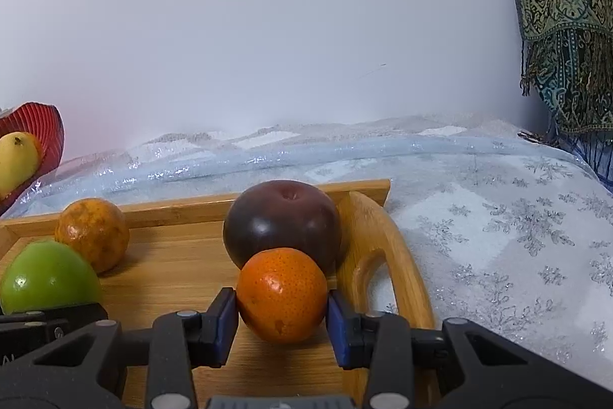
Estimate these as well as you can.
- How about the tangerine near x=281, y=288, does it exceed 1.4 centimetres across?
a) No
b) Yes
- b)
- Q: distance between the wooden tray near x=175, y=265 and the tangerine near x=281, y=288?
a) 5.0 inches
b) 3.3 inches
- a)
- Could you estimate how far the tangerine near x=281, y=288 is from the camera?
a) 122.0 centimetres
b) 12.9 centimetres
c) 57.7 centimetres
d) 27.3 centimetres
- b)
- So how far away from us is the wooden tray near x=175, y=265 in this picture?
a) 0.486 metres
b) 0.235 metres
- b)
